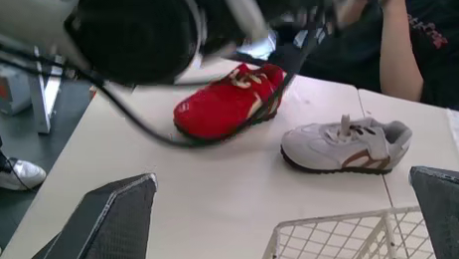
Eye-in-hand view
The physical width of the red shoe comes out to 6.5 cm.
The photo places the red shoe at a depth of 47.8 cm.
